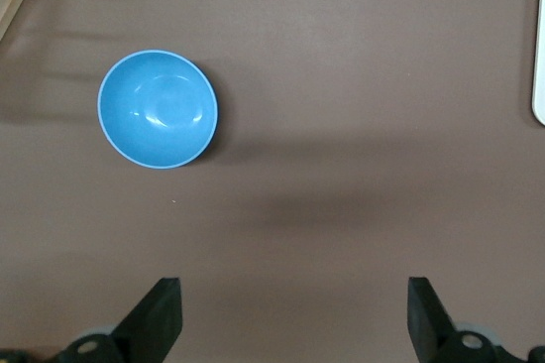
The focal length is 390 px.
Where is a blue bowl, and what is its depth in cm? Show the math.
Location: (157, 105)
Endpoints: (114, 66), (201, 153)
Size in pixels = √((201 − 114)² + (153 − 66)²) = 123 px
Real size ≈ 13.4 cm
Distance = focal length × real size ÷ size in pixels = 390 × 13.4 ÷ 123 = 42.5 cm
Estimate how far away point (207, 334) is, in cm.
53.7
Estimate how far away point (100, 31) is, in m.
0.468
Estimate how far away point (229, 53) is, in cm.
47.5
